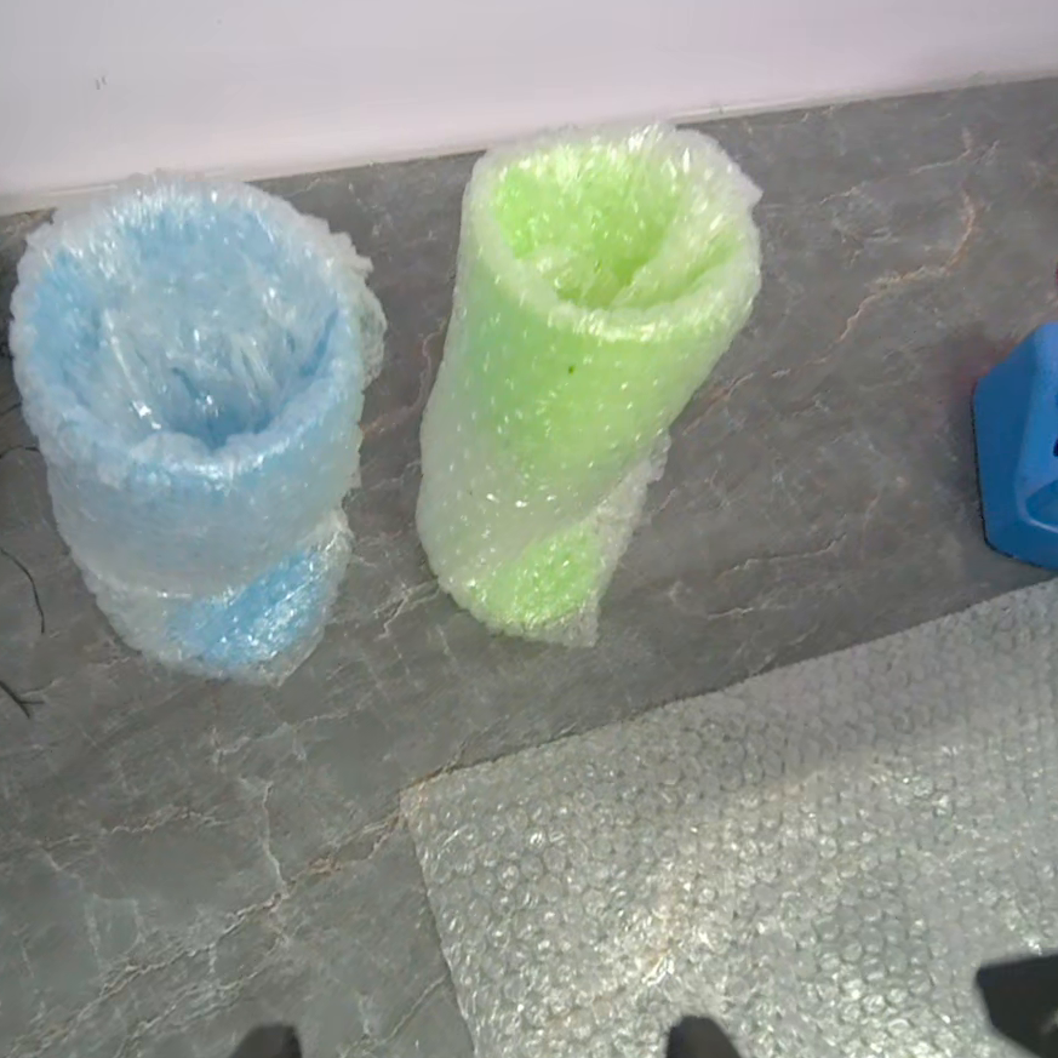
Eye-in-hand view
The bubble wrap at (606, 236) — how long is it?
roughly 191mm
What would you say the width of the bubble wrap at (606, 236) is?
roughly 80mm
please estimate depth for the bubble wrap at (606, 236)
roughly 278mm
